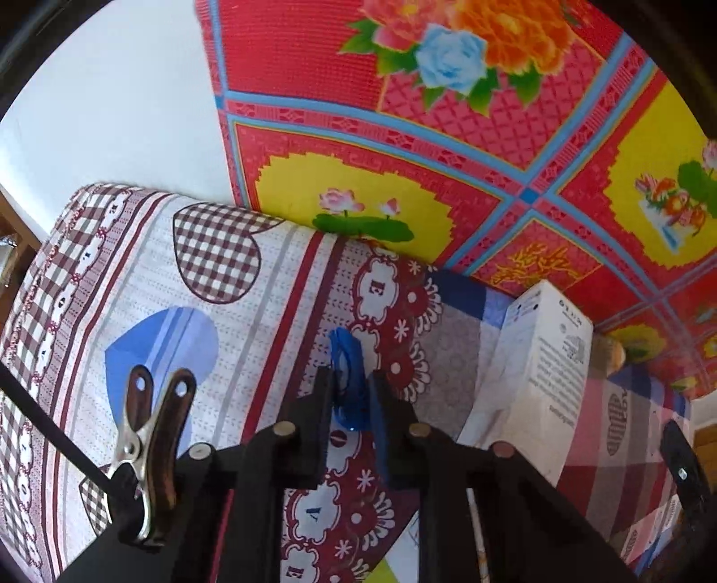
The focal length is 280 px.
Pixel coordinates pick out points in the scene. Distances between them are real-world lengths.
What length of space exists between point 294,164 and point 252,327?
82mm

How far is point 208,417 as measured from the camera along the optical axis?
0.361 feet

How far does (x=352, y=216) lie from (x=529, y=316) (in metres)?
0.11

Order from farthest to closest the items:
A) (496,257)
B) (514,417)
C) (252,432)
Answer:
(496,257), (252,432), (514,417)

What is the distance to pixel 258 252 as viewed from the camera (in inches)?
5.56

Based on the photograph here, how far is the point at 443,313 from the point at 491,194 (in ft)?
0.23

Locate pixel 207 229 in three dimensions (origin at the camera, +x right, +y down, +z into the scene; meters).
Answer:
(-0.081, -0.045, 0.142)

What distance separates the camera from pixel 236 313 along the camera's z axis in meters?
0.13

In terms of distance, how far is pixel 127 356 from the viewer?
0.11 m

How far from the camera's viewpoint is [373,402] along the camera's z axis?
0.10 meters

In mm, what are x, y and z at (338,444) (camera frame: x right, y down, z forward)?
(-4, 63, 115)

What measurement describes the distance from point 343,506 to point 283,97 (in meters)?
0.18

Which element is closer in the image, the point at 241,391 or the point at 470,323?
the point at 241,391

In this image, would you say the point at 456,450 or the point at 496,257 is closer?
the point at 456,450

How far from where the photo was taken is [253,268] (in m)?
0.14

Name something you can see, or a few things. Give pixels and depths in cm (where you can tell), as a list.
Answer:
- white cardboard box [538,372]: 10.0 cm
- patterned bedsheet [251,278]: 13.8 cm
- white wall [112,112]

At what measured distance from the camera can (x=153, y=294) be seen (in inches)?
4.99

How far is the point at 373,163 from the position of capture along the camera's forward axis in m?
0.11
